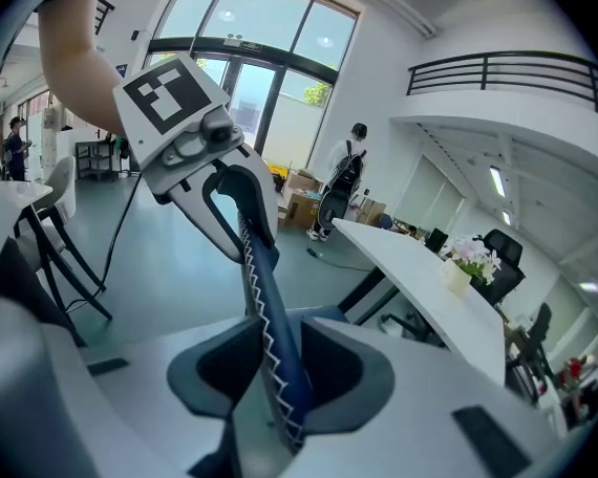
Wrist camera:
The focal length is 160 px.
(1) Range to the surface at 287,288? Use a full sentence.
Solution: From where the picture was taken, the surface at 287,288 is about 1.276 meters away.
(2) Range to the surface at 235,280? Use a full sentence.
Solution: From where the picture was taken, the surface at 235,280 is about 1.128 meters away.
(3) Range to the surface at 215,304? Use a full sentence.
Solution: From where the picture was taken, the surface at 215,304 is about 0.896 meters away.
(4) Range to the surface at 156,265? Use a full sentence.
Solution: From where the picture was taken, the surface at 156,265 is about 0.903 meters away.
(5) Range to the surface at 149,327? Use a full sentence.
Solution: From where the picture was taken, the surface at 149,327 is about 0.566 meters away.
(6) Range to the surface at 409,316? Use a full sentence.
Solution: From where the picture was taken, the surface at 409,316 is about 1.344 meters away.
